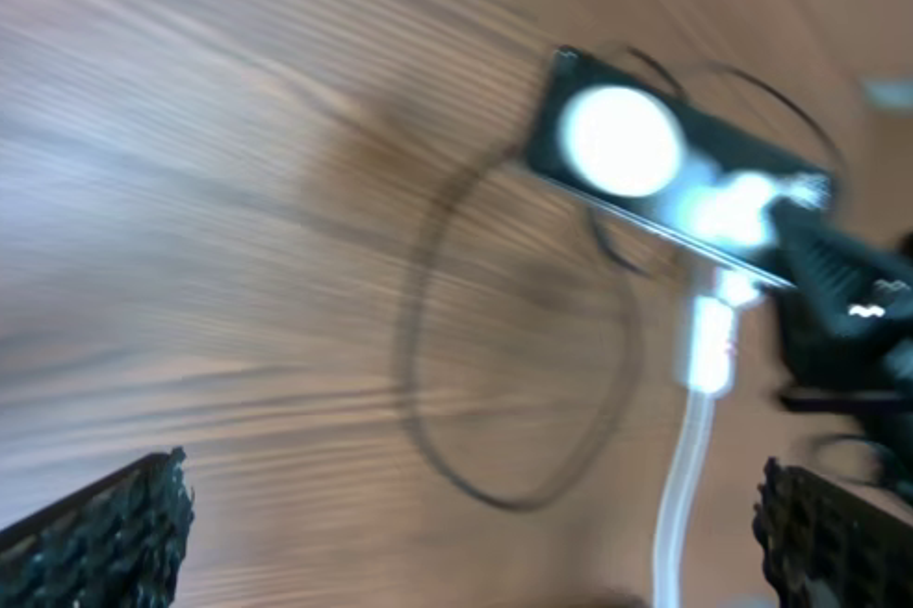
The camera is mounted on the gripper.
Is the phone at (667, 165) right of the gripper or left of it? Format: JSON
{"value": "right"}
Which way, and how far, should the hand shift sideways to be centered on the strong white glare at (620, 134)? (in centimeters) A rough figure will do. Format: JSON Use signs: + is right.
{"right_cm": 7}
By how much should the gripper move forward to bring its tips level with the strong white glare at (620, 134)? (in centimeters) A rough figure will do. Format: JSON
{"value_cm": 22}
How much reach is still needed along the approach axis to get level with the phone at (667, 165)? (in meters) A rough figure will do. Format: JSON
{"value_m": 0.21}
